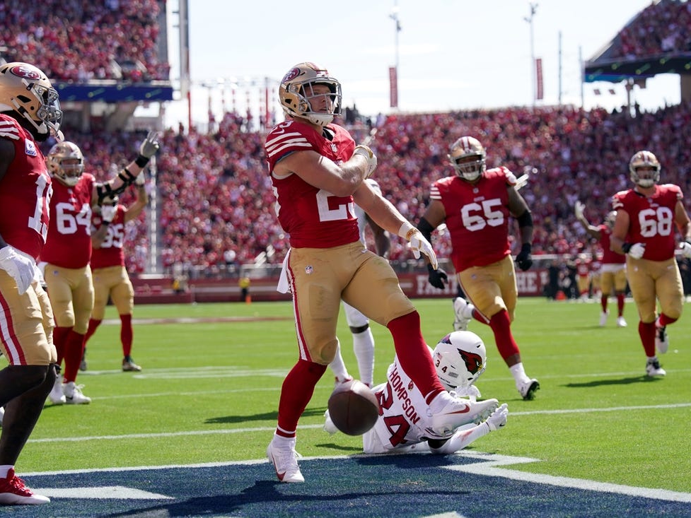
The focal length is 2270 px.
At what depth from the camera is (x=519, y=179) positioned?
19.7 m

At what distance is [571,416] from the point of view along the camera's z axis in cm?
1528

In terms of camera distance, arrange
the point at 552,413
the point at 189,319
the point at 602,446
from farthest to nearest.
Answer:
the point at 189,319 → the point at 552,413 → the point at 602,446

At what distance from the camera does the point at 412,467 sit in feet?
37.8

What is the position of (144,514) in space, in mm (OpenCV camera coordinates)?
(-807, 1025, 9116)

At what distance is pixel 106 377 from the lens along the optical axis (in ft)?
78.9

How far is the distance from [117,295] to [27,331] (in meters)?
15.5

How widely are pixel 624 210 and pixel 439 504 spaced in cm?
1308

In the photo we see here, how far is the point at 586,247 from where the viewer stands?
229ft

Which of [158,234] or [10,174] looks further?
[158,234]

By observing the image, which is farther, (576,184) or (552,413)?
(576,184)

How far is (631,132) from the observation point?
78.4 meters

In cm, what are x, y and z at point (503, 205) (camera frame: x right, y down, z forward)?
(133, -45, 1919)

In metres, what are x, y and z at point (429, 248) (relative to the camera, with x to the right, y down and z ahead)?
(0.42, -0.05, 11.41)

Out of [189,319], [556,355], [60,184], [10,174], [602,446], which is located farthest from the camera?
[189,319]

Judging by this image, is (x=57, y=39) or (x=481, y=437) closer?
(x=481, y=437)

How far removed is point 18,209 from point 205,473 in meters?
1.81

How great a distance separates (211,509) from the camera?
9.27m

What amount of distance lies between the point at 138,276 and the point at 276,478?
5863 cm

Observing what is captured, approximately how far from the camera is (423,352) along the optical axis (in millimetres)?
11102

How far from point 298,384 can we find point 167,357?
1813 cm

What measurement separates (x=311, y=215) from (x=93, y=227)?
45.1 feet

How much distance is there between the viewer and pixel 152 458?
12561 mm
